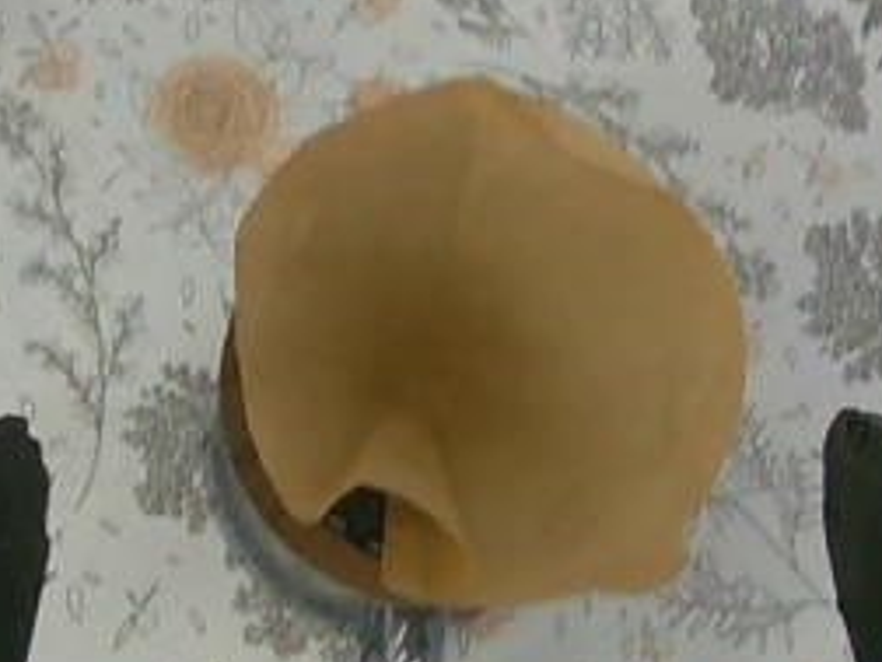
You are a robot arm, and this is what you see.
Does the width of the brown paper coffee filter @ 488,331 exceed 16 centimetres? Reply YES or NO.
NO
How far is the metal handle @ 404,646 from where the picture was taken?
33.0 centimetres
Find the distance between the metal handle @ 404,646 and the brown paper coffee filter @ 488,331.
8.3 centimetres
